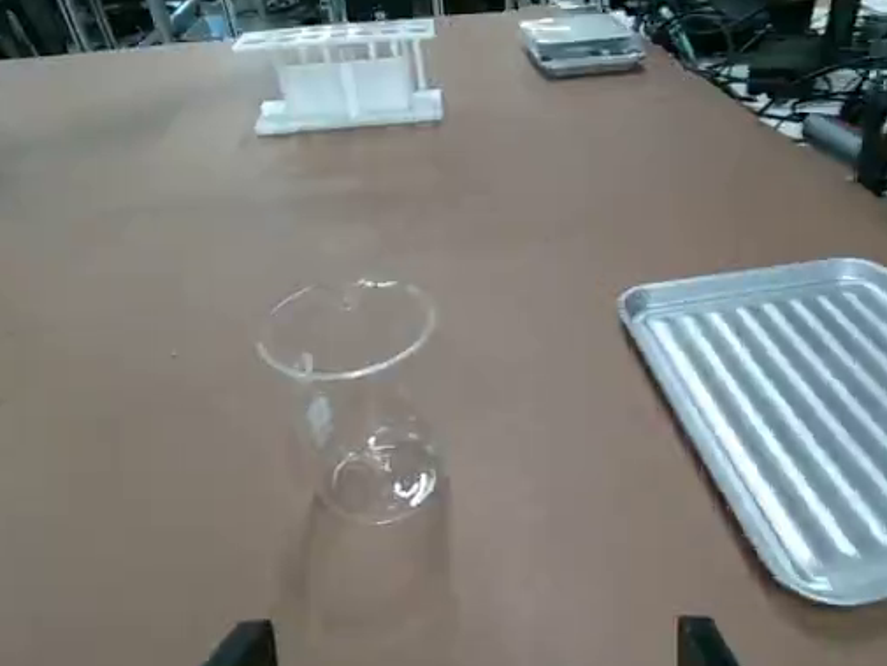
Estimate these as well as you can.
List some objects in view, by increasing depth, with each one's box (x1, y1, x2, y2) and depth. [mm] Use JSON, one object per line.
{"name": "white test tube rack", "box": [234, 19, 443, 135], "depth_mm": 799}
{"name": "silver digital scale", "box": [520, 11, 645, 77], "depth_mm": 951}

